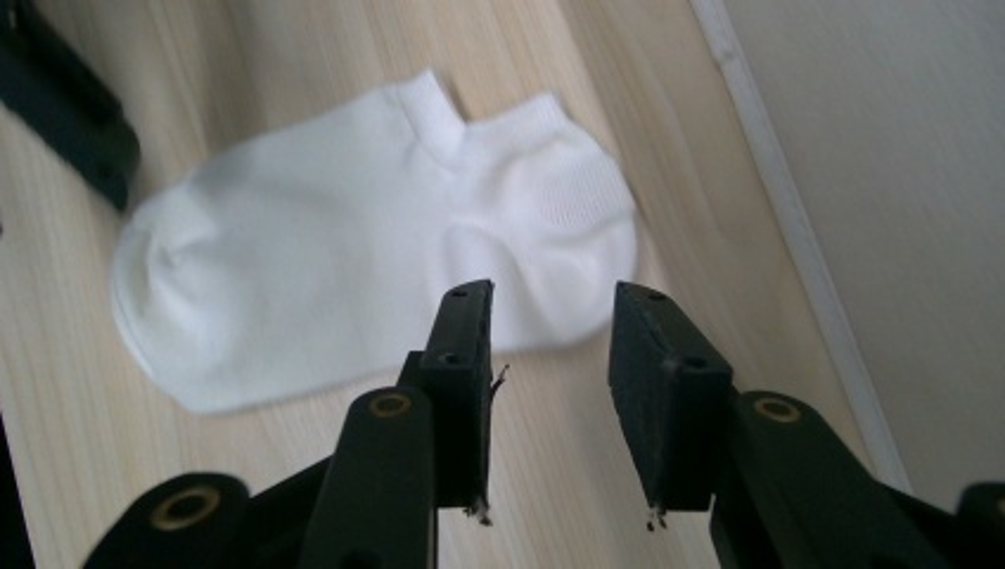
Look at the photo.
* **grip width for the white knitted sock (mm):** 84
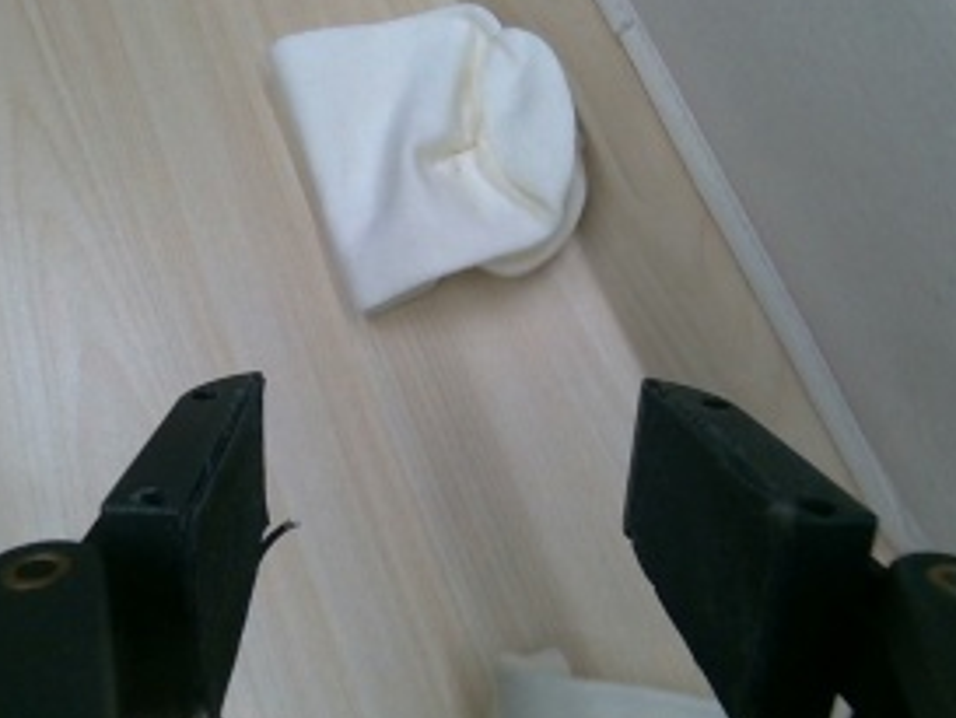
* **grip width for the white cloth located at (428, 106) (mm):** 73
